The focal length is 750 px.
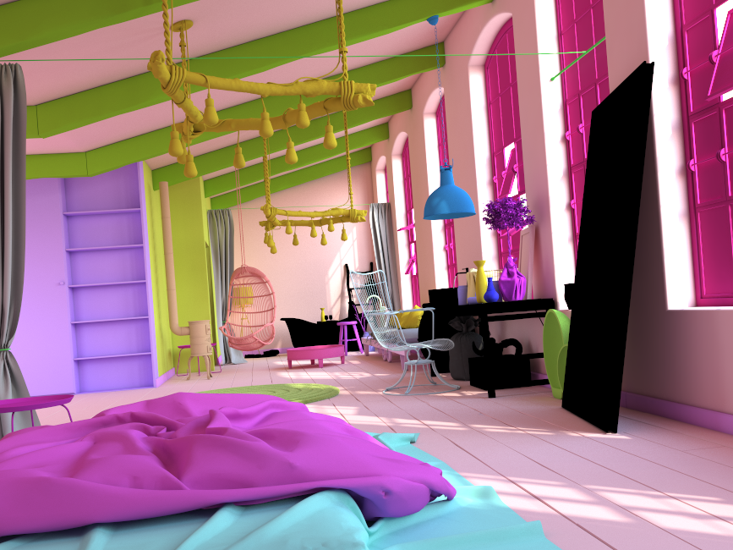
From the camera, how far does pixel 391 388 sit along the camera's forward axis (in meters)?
7.56

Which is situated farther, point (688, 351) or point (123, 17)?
point (123, 17)

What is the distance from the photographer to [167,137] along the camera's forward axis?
908 centimetres

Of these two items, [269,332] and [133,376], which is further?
[269,332]

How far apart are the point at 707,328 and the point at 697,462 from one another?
1067 millimetres

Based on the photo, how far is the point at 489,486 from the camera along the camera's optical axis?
3262 millimetres

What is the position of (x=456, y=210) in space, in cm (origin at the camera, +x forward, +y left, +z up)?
(727, -86, 62)

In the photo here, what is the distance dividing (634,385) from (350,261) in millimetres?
10628

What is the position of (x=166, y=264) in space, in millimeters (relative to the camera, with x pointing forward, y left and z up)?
(10511, 2817, 147)

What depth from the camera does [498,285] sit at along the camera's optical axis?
6.84 m

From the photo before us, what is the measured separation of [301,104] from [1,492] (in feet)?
12.1

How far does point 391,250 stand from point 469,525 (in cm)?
1105

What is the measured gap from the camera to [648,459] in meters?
3.74

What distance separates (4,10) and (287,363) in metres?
8.15

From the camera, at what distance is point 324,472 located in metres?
2.59

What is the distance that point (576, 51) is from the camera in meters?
6.39

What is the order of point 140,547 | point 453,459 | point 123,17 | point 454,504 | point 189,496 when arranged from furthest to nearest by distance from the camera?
point 123,17
point 453,459
point 454,504
point 189,496
point 140,547

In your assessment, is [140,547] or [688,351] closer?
[140,547]

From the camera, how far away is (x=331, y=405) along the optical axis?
6.67m

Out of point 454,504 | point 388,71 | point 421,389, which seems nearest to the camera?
point 454,504

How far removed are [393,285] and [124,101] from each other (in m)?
7.45

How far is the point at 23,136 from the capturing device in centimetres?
527

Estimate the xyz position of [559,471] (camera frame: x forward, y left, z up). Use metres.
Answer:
(3.63, -0.94, -0.96)
